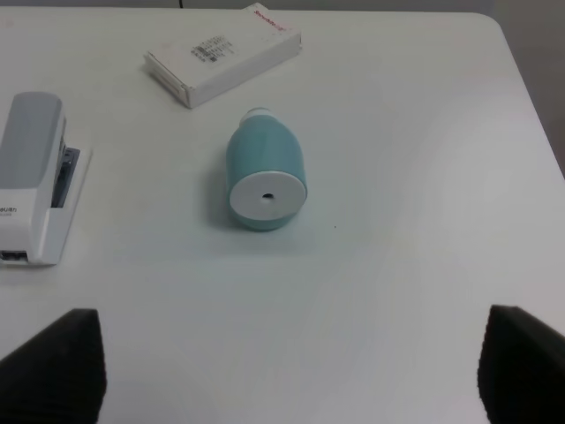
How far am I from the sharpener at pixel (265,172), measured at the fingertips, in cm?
My estimate: 27.1 cm.
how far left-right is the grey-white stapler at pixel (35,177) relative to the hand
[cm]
That's 18.1 cm to the left.
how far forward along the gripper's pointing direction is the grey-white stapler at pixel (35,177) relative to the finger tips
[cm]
I'd say 27.3 cm.
